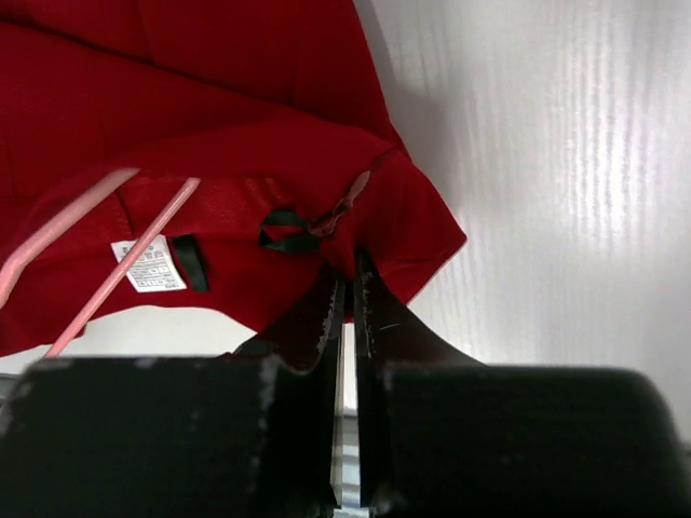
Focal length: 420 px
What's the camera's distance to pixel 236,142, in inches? 6.1
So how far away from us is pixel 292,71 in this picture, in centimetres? 15.9
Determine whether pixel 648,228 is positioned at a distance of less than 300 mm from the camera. yes
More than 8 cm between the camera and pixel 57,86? yes
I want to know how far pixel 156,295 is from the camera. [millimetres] 223
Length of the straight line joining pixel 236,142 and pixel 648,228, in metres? 0.156
